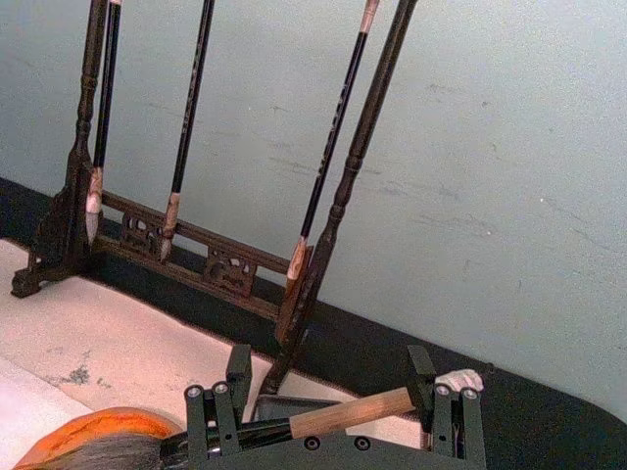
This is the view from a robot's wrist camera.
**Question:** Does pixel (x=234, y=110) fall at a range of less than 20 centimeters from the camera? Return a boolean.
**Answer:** False

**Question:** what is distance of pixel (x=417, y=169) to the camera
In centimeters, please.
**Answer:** Pixel (x=417, y=169) sits about 44.0 centimeters away.

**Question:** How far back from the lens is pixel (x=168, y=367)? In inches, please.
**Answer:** The camera is 12.8 inches from pixel (x=168, y=367).

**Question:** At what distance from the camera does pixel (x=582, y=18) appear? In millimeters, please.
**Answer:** Its depth is about 363 millimeters.

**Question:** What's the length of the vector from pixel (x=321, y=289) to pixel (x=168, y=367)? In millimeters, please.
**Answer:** Somewhere around 233 millimeters.

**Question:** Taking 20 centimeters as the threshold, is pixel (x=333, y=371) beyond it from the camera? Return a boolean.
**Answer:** True

